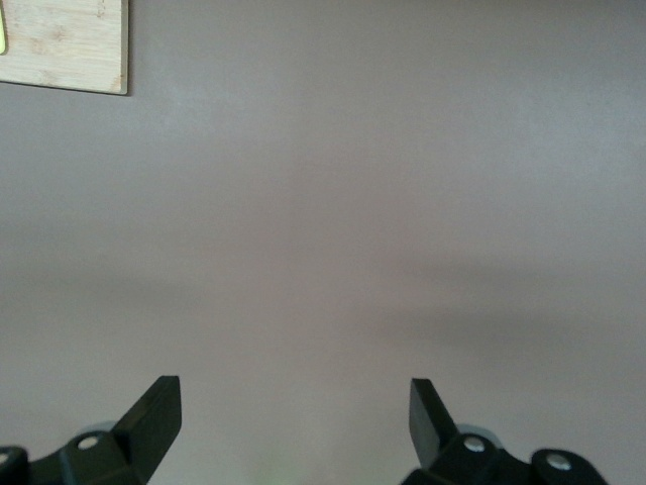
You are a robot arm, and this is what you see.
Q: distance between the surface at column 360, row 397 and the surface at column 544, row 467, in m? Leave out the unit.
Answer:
0.539
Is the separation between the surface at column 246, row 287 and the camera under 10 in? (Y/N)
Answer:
N
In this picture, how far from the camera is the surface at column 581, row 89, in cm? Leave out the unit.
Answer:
50.4
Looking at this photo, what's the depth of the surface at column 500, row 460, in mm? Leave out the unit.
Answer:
101
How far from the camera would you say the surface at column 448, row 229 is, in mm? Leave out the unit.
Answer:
546
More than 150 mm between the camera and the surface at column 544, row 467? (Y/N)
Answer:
N
